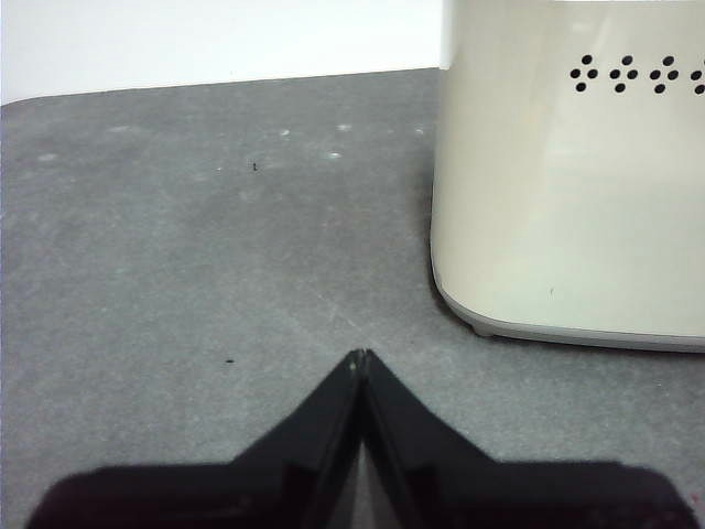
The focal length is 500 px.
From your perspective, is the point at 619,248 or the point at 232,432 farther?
the point at 232,432

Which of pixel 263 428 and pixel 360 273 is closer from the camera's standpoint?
pixel 263 428

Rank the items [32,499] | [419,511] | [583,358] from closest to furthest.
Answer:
[419,511]
[32,499]
[583,358]

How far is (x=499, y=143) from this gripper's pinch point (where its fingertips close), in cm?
11.7

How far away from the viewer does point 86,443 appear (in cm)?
23.6

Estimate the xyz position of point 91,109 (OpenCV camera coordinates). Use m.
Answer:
(-0.331, -0.191, 0.619)

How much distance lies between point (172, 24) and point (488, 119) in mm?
579

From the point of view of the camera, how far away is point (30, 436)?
0.24 metres

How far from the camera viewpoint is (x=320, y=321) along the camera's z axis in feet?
0.97

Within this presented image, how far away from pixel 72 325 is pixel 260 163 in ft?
0.76

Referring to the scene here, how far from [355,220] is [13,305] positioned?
23.4 centimetres

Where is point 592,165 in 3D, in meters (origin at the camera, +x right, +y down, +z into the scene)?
(0.090, -0.039, 0.195)

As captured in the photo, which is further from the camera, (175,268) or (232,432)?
(175,268)

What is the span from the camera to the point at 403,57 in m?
0.69

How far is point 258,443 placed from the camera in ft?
0.28

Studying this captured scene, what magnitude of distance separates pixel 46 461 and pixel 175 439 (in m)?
0.06

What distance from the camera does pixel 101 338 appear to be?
0.957 feet

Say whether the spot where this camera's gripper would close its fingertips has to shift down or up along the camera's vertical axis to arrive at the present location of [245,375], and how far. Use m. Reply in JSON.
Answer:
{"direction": "down", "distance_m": 0.031}

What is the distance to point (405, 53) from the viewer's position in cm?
68.3

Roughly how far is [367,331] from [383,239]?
9.4cm

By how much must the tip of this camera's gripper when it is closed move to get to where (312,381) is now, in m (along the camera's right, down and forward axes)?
(-0.025, 0.034, 0.126)

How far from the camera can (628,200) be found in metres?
0.20

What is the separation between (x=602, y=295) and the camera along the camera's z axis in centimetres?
23.2

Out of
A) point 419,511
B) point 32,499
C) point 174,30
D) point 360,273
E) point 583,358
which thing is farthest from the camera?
point 174,30

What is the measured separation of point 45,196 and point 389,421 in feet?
1.49

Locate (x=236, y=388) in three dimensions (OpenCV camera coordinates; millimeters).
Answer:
(-64, 63, 258)

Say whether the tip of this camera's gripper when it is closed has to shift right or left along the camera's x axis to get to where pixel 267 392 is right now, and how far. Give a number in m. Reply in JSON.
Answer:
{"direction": "left", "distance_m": 0.048}
